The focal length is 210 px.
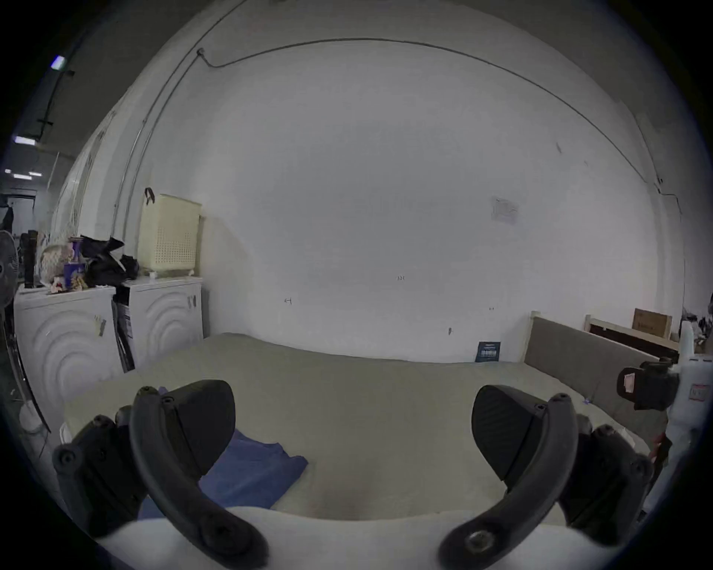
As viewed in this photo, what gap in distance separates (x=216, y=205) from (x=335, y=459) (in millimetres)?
1595

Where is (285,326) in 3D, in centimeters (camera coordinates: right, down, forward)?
(-43.2, 24.3, 121.2)

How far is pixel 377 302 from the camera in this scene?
1168mm

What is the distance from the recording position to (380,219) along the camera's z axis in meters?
1.141

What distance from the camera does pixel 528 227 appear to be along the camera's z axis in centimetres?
106.4

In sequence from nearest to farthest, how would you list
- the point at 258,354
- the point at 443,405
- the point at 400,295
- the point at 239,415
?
1. the point at 239,415
2. the point at 443,405
3. the point at 258,354
4. the point at 400,295

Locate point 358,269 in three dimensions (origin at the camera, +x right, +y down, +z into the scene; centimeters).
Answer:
(1.1, -9.0, 116.5)

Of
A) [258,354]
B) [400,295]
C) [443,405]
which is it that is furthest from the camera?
[400,295]

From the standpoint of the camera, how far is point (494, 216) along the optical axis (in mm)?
1092

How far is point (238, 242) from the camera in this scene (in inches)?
47.65

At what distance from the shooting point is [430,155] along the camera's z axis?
1.092 meters

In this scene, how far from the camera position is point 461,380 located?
0.883m

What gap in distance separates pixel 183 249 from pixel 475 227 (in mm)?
1825

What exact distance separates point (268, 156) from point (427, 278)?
1.279 metres

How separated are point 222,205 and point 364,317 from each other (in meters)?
1.221

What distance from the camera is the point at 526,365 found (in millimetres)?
976

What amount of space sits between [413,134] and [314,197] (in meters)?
0.755

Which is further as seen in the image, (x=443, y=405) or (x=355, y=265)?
(x=355, y=265)

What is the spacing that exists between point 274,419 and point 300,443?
0.424 feet

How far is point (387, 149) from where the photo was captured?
1.106 metres

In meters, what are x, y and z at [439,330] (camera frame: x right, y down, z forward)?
(0.481, 0.264, 1.156)

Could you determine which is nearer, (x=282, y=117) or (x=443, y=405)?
(x=443, y=405)
